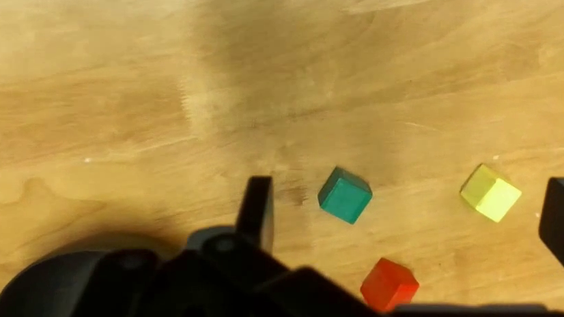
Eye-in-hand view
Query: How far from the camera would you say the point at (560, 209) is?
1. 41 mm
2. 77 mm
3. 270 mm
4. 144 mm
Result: 4
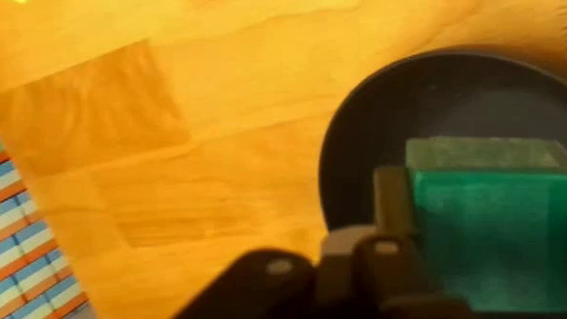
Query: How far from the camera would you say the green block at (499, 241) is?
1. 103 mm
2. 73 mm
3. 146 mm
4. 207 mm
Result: 3
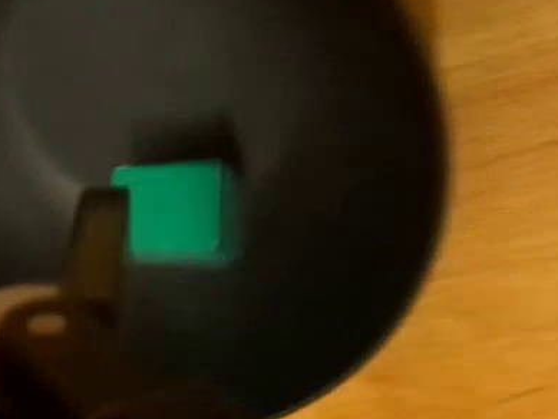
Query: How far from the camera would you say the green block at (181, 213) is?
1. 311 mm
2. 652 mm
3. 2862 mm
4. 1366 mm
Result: 1
